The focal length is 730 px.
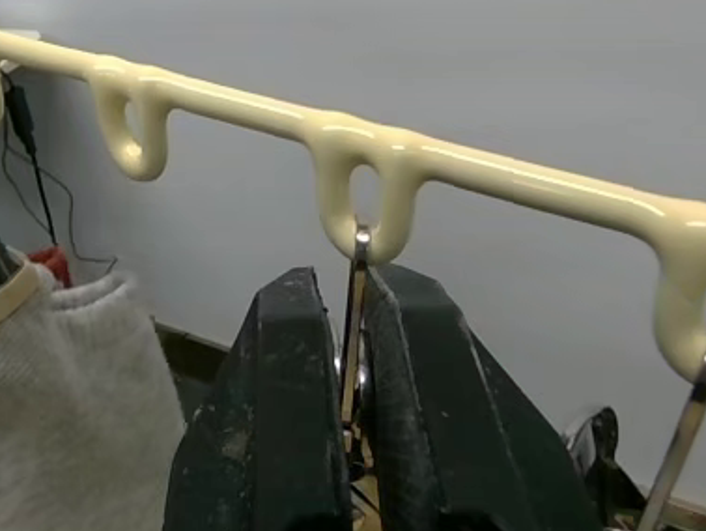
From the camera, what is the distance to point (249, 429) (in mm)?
68

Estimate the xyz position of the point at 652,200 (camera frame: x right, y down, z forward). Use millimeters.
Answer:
(36, -8, 91)

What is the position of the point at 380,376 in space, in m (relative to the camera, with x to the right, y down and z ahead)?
(0.003, 0.012, 0.082)

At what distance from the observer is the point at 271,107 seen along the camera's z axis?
0.109 meters

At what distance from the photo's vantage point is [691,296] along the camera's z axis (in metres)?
0.094

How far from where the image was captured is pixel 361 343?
97mm

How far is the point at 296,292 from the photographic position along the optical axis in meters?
0.089

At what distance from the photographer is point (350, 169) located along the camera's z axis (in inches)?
4.06

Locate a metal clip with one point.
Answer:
[352, 300]

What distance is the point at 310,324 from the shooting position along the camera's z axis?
0.264 feet

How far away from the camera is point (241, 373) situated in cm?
7.6
